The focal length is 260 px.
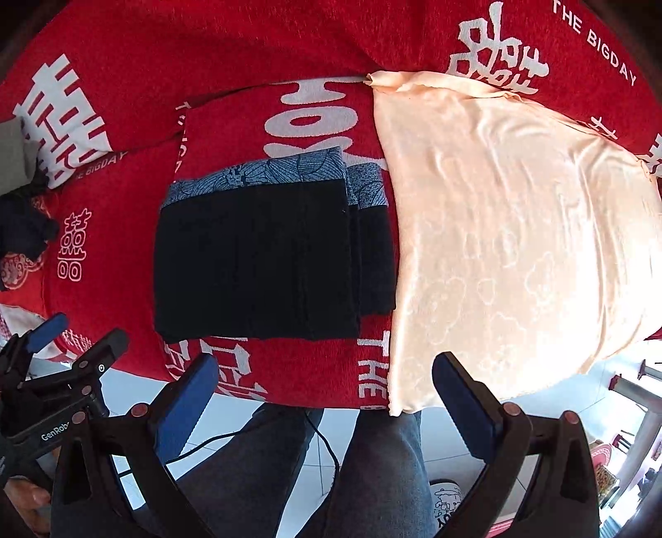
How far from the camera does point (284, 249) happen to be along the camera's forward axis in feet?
0.783

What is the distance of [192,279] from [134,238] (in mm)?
232

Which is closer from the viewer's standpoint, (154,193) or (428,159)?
(428,159)

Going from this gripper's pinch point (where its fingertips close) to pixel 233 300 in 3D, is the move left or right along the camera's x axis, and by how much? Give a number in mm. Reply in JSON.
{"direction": "left", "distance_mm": 94}

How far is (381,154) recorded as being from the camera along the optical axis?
0.298 metres

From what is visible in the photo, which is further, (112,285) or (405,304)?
(112,285)

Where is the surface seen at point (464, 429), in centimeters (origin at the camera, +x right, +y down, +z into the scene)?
(5.5, 5.9, 7.6)

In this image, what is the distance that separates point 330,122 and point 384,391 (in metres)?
0.371

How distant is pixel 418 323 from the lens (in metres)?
0.276

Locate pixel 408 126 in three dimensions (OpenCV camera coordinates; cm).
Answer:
(11.7, -21.4, 29.5)

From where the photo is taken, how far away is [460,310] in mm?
272

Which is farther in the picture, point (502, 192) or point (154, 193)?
point (154, 193)

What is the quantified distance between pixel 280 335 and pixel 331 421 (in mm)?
773

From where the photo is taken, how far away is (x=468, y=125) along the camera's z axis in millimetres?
285

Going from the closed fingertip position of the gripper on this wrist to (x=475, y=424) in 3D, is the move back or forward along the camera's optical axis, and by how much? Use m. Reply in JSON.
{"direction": "back", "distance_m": 0.061}

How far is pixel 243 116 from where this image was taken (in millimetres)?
337

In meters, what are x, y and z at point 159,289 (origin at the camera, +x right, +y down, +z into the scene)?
(-0.209, 0.012, 0.272)

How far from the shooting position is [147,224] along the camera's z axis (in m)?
0.362

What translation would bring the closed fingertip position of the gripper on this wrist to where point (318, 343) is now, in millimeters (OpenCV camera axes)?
(-9, 39, 169)

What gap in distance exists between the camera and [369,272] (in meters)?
0.244

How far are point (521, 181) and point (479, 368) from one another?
10.66 inches

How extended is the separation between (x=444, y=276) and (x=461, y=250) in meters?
0.039

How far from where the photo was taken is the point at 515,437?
49mm

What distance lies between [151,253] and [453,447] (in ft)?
3.998

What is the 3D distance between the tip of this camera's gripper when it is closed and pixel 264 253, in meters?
0.142
